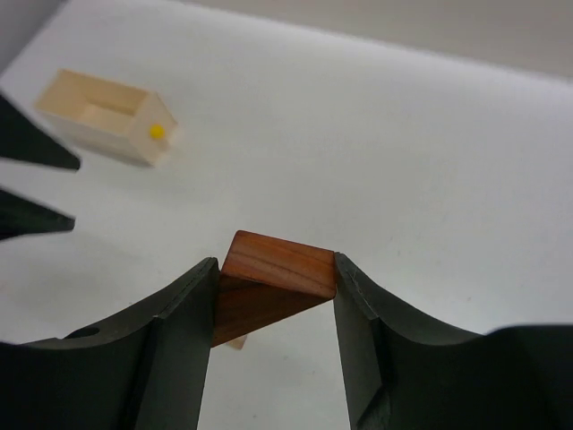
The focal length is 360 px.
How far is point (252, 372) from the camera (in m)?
0.366
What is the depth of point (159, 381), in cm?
7.6
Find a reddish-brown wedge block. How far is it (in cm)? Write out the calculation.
Pixel: (273, 281)
Edges: (219, 287), (328, 300)
Apparent size = √((328 − 219)² + (300 − 287)²) = 110 px
Actual size ≈ 4.1 cm
Distance from the camera = focal length × actual size / apparent size = 360 × 4.1 / 110 = 13.4 cm
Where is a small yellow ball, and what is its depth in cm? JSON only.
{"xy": [157, 131], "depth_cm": 46.8}
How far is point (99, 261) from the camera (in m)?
0.441
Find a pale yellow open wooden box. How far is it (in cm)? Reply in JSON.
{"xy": [112, 116], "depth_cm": 51.3}
